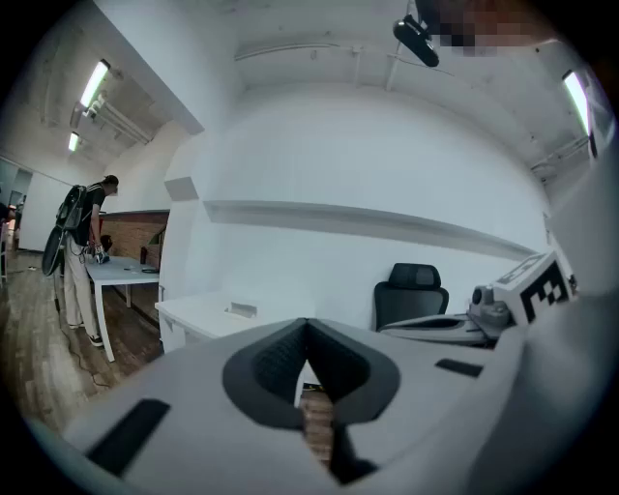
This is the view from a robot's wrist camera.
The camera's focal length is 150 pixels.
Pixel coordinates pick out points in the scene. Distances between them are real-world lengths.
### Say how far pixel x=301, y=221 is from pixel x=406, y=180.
Approx. 88.2 cm.

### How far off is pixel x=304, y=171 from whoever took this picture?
Approx. 100.4 cm.

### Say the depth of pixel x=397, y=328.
Approx. 12.4 cm.

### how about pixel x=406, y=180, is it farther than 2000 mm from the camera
No.

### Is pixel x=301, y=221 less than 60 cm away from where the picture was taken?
No.

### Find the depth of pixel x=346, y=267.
Approx. 106.1 cm.

